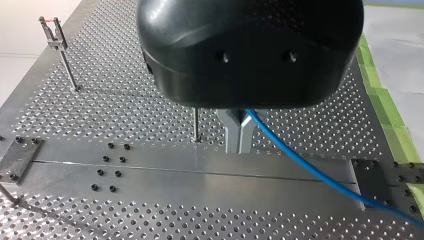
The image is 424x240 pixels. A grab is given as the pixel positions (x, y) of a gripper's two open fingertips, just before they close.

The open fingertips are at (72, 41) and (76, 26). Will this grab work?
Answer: No

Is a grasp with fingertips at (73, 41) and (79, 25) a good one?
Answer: No

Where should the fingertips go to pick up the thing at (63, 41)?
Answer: [[37, 31], [71, 34]]

